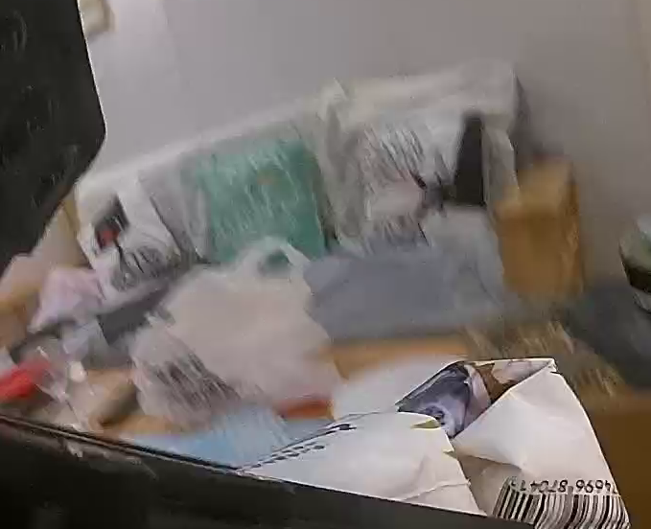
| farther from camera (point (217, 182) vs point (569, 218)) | Point (217, 182). |
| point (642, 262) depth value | 130 cm. |
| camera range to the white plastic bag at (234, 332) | 60 cm. |
